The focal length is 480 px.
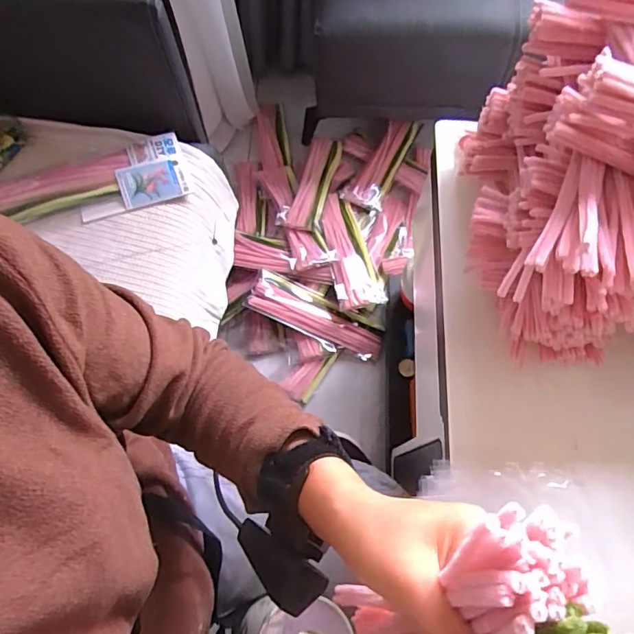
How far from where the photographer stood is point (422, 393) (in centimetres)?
99.8

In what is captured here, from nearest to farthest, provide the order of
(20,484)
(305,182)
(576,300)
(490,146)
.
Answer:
(20,484) < (576,300) < (490,146) < (305,182)

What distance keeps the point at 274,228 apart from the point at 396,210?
29.9 centimetres

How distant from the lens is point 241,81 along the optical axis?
1129 millimetres

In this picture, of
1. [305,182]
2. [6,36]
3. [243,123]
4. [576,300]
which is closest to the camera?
[576,300]

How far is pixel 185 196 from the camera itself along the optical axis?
0.74 metres

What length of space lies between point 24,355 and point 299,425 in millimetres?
165

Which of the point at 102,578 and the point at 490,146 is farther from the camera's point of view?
the point at 490,146

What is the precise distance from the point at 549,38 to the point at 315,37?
2.724ft

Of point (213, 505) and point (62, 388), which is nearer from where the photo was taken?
point (62, 388)

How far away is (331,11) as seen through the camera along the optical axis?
1.05 m

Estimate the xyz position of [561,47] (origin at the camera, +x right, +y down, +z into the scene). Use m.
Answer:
(0.226, -0.250, 0.445)

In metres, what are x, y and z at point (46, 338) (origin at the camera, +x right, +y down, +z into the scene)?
(-0.142, 0.011, 0.252)

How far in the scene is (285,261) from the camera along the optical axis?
103.2cm

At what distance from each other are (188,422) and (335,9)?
1025mm

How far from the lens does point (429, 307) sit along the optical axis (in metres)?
1.00

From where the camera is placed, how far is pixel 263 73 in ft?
4.40

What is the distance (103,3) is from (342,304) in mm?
633

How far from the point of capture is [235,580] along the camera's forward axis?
53.4 centimetres

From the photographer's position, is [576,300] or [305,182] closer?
[576,300]

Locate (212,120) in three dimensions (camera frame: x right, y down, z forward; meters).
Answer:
(-0.257, -0.482, 1.179)

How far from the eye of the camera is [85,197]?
732 millimetres

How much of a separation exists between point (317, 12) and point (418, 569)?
3.788 ft
